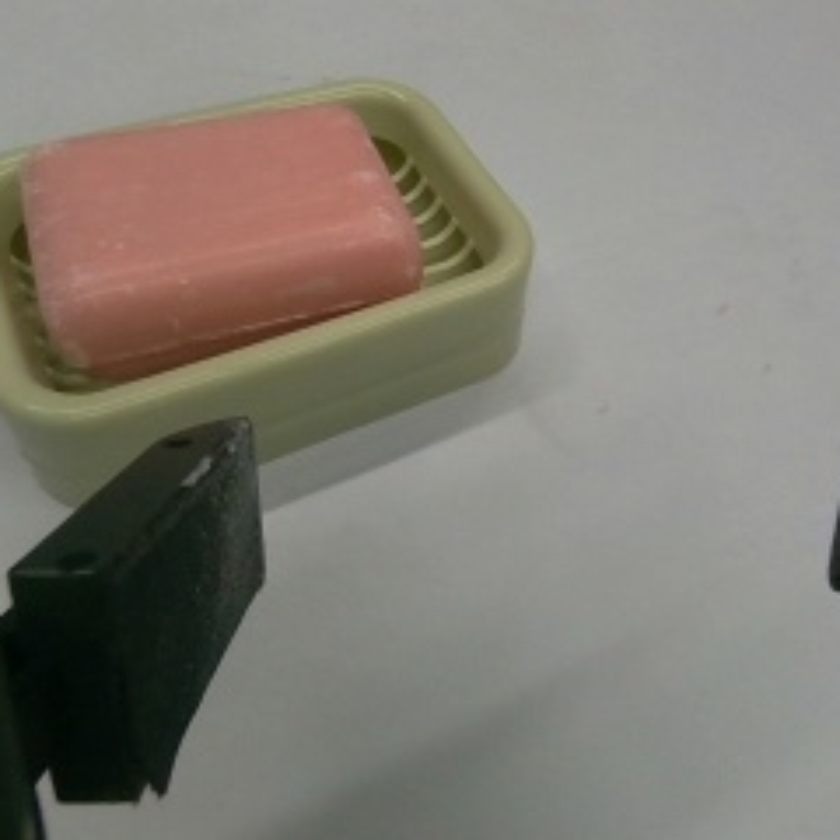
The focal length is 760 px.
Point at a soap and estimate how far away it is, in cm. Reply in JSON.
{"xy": [211, 225], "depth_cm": 15.3}
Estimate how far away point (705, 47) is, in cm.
30.0
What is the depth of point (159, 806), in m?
0.135
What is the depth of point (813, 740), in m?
0.156
